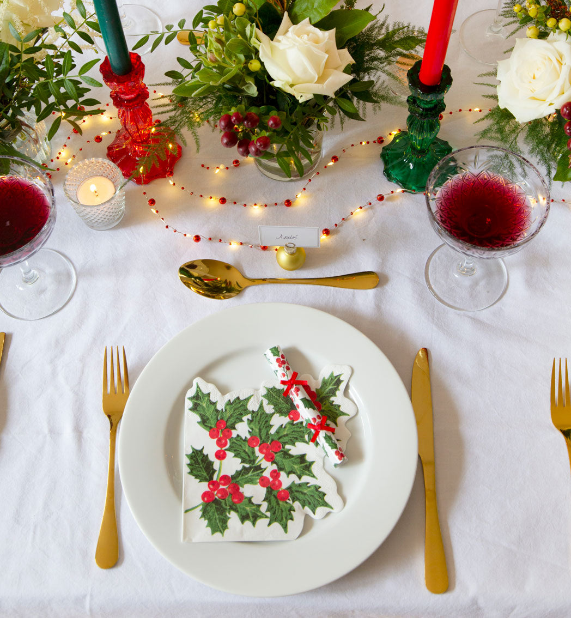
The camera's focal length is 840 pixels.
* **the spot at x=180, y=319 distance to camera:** 33.6 inches
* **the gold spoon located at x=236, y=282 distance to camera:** 34.0 inches
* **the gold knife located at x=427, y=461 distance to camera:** 30.1 inches
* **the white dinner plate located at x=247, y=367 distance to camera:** 31.8 inches
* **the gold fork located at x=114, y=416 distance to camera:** 31.3 inches
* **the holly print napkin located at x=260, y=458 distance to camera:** 30.1 inches
